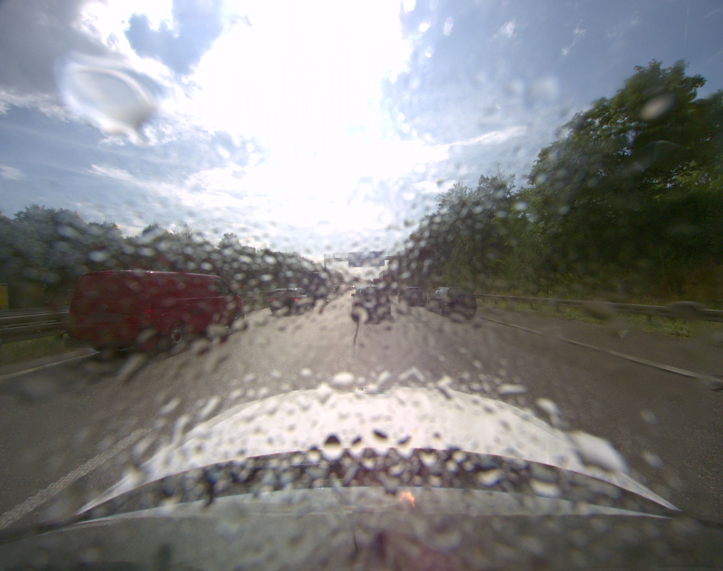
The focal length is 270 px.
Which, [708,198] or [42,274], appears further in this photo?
[42,274]

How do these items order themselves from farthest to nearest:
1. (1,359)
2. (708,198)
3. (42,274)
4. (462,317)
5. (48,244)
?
(48,244)
(42,274)
(708,198)
(462,317)
(1,359)

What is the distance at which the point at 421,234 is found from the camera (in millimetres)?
59788

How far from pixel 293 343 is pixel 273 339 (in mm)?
851

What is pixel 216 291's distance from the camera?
322 inches

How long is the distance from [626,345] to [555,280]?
44.8 feet

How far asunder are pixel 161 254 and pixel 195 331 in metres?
69.9

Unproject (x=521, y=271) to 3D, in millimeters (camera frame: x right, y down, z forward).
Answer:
(13212, -1006, 23018)

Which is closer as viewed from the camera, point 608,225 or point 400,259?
point 608,225

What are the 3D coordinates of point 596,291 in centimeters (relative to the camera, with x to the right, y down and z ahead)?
(1277, 43, 1500)

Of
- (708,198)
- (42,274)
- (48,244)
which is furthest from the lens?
(48,244)

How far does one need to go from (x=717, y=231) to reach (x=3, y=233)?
72.3 metres

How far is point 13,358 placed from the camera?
18.4 ft

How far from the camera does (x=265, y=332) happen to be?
9.12m

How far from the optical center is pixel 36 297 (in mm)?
46749

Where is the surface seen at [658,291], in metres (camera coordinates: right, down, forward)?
(13.15, 0.33, 12.16)

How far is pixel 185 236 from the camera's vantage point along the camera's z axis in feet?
255

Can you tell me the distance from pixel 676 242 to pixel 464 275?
83.9ft

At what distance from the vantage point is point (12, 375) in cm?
557

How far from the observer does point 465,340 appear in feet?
24.4

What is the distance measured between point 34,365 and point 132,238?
297 ft

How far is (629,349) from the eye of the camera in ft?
19.7

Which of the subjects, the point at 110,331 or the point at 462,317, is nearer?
the point at 110,331
